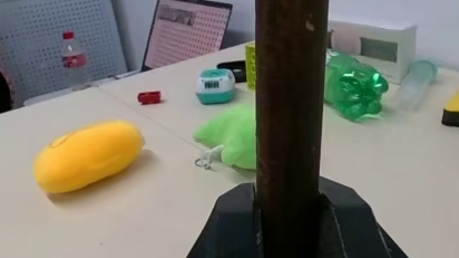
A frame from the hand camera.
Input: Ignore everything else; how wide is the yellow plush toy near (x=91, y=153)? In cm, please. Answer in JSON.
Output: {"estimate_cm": 5.3}
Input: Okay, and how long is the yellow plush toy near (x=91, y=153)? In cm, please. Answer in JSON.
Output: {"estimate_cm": 10.8}
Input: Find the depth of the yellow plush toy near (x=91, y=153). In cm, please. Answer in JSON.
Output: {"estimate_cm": 41.4}
